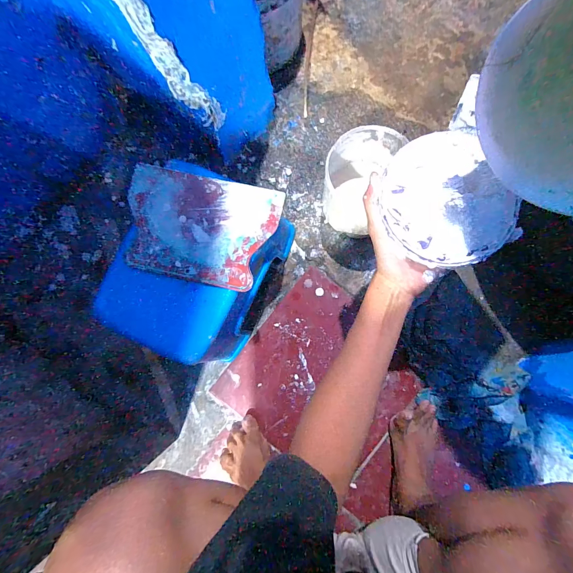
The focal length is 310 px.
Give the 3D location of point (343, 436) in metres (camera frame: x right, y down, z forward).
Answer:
(0.058, 0.153, 0.318)

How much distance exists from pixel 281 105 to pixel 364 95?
16.9 centimetres

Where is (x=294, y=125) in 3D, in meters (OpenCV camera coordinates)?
(0.016, -0.317, 0.609)

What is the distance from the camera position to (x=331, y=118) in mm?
613

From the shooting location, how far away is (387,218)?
0.32m

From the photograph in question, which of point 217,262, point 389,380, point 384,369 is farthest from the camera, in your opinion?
point 389,380

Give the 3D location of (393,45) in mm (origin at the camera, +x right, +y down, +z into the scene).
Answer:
(222, -500, 626)

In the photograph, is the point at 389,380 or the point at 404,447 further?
the point at 389,380

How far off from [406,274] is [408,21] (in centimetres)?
63.6

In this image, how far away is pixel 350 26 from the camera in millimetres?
638

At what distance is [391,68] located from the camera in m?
0.62

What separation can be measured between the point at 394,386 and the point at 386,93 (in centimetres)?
57.7

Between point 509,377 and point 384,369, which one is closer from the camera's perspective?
point 384,369

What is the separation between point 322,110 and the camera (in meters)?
0.62

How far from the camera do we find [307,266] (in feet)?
1.91

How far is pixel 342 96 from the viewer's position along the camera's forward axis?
620 mm

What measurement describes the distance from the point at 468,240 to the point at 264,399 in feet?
1.42

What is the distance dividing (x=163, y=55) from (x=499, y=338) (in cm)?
64.2

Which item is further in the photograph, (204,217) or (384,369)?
(204,217)

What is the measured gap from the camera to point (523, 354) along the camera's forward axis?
0.52 metres

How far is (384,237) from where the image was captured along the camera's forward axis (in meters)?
0.32

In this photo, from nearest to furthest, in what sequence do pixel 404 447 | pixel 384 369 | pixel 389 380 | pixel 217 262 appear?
1. pixel 384 369
2. pixel 217 262
3. pixel 404 447
4. pixel 389 380

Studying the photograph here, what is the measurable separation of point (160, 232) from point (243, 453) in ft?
1.26
